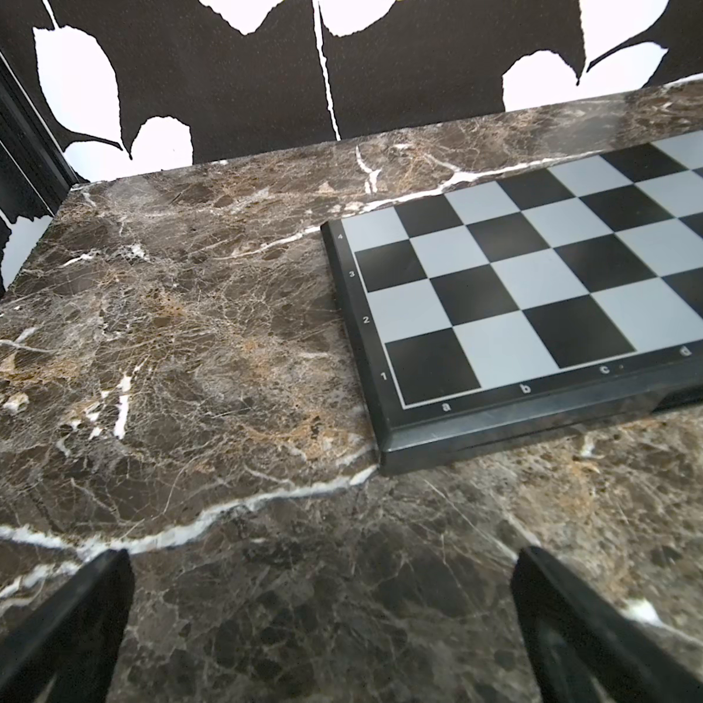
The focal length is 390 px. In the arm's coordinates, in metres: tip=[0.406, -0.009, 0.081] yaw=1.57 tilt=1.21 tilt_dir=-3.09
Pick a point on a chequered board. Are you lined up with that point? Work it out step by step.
Chequered board: at (613, 256)
Spot straight below the gripper: (342, 616)
Error right in the image ≈ 0.140 m
Error up in the image ≈ 0.126 m
Image right, in the arm's axes = (cos(yaw), sin(yaw)) = (cos(1.57), sin(1.57)) = (0.001, 1.000)
Image up, in the arm's axes = (-sin(yaw), cos(yaw)) = (-1.000, 0.001)
Move = error right · image right + error up · image up = 0.140 · (0.001, 1.000) + 0.126 · (-1.000, 0.001) = (-0.126, 0.140) m
Goal = tip + move = (0.406, -0.009) + (-0.126, 0.140) = (0.280, 0.131) m
Length of the move = √((-0.126)² + 0.140²) = 0.188 m
Lined up (within 0.02 m)? 0.188 ≥ 0.02, so no
